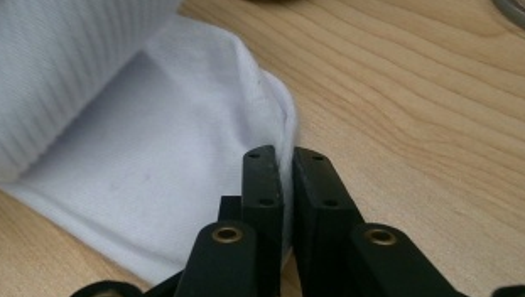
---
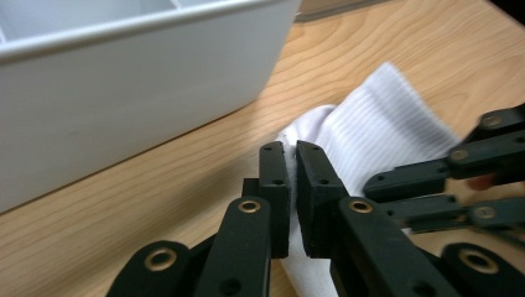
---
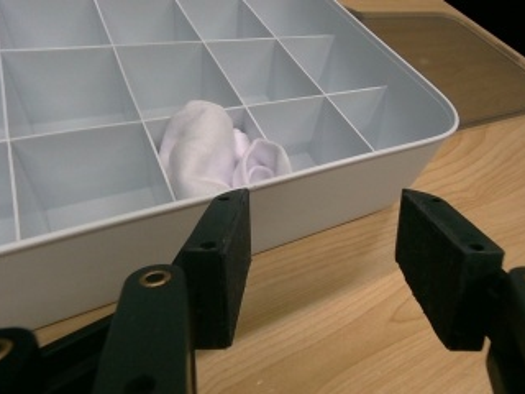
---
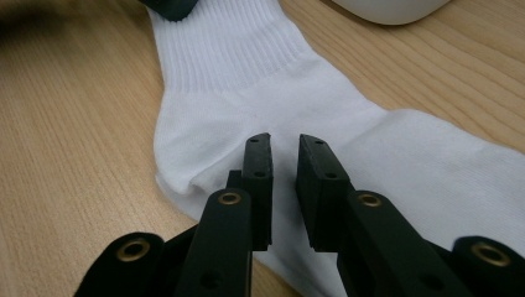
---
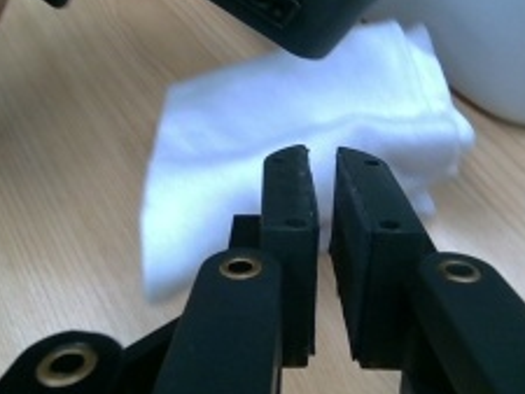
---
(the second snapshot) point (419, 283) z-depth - 1.8 in
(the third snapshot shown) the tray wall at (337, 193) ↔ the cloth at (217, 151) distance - 3.4 in
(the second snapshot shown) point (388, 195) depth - 7.4 in
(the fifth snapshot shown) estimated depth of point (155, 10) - 9.6 in
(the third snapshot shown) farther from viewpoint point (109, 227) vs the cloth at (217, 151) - the cloth at (217, 151)
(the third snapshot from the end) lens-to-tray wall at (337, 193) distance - 9.1 in
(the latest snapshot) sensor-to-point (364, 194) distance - 3.4 in
